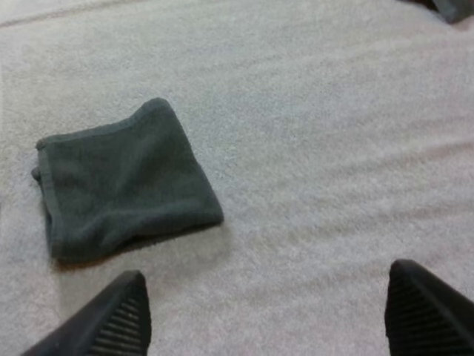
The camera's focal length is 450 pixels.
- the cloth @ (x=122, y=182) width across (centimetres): 13.5
